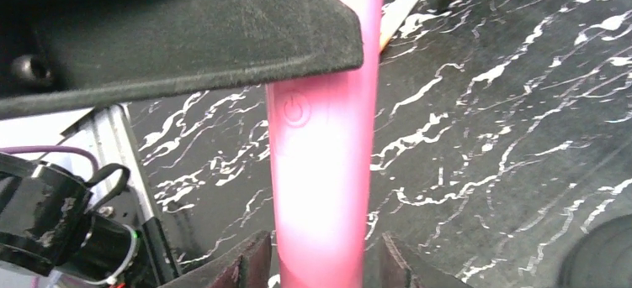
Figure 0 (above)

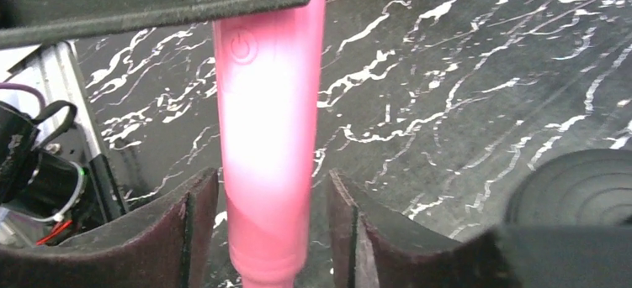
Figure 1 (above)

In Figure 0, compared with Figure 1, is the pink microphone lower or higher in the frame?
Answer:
Lower
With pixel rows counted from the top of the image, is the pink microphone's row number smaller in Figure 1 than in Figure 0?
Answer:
Yes
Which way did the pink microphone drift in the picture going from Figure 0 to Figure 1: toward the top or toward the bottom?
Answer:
Toward the top
